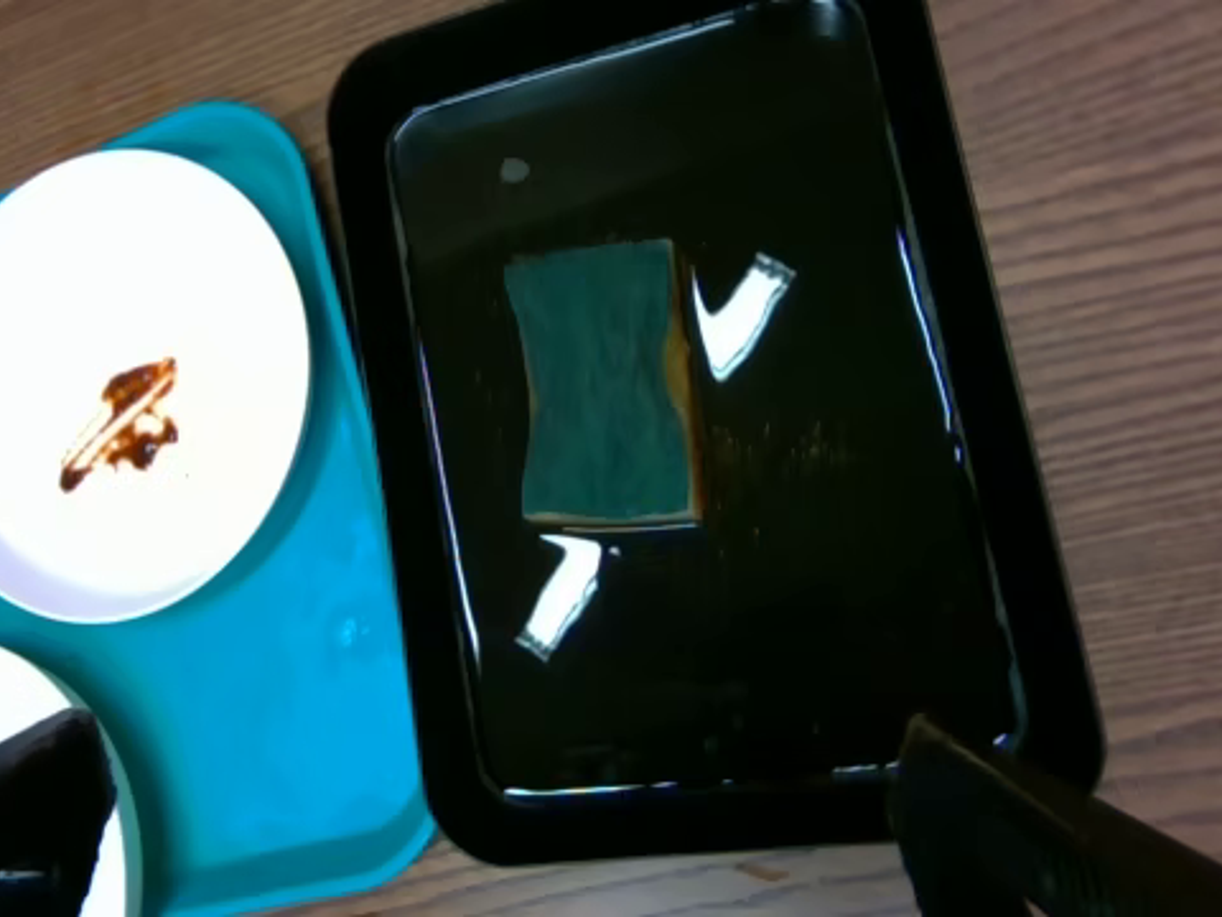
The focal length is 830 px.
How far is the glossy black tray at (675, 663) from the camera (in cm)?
24.7
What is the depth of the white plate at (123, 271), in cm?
33.1
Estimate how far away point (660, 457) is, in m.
0.267
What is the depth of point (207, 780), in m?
0.316
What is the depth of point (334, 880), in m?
0.288
